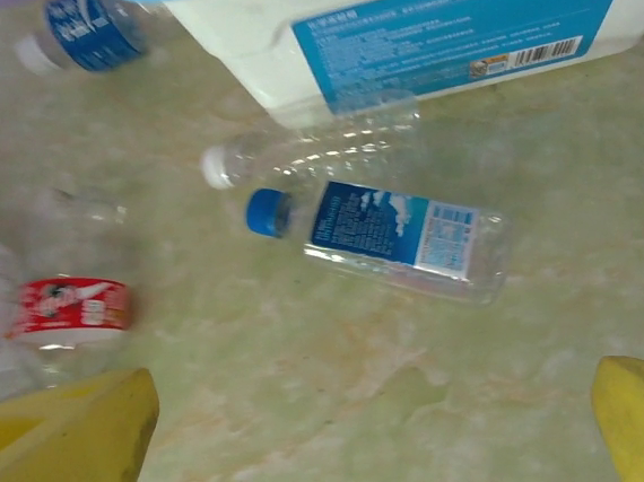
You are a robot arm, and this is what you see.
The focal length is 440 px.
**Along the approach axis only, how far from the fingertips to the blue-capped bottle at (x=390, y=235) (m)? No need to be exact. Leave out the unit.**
0.15

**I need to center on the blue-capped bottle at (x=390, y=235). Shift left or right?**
right

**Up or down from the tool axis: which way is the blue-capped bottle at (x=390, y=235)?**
down

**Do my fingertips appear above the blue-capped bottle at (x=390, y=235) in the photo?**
no

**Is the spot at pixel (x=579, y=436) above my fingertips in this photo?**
no

